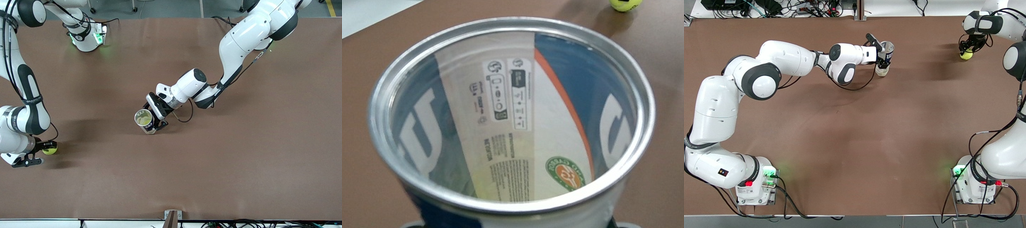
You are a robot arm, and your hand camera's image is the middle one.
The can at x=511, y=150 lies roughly 0.039 metres from the fingertips.
